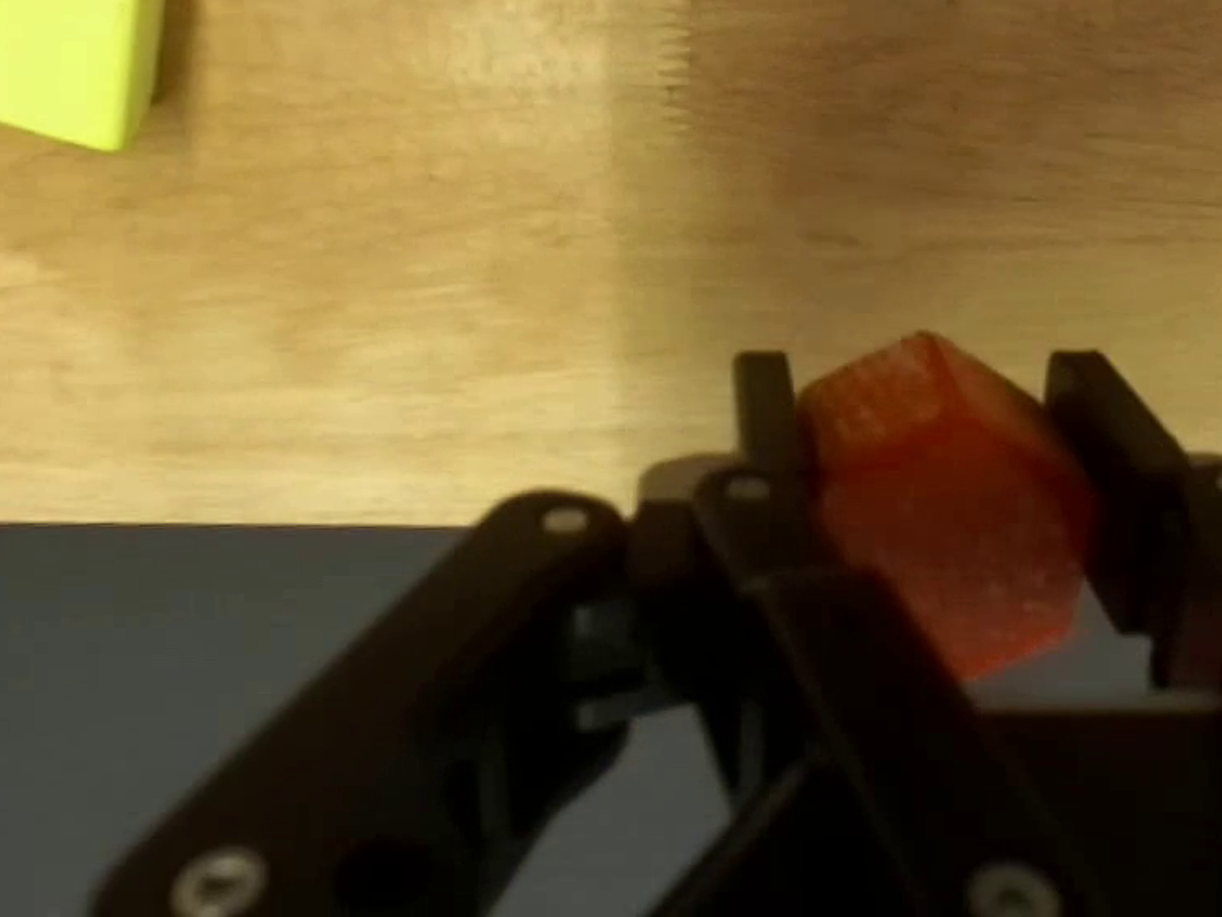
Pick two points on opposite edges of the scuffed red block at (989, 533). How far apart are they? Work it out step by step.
Actual size ≈ 4.3 cm
Edge pixels: (837, 370), (1072, 622)
Size in pixels = √((1072 - 837)² + (622 - 370)²) = 345 px
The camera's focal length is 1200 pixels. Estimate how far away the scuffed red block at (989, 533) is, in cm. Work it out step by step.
Depth = focal length × actual size / size in pixels = 1200 × 4.3 / 345 = 15.0 cm
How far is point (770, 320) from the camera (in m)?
0.270
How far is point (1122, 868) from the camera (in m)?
0.080
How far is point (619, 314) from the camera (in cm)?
26.9
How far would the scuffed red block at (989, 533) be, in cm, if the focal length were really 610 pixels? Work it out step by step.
Depth = focal length × actual size / size in pixels = 610 × 4.3 / 345 = 7.6 cm
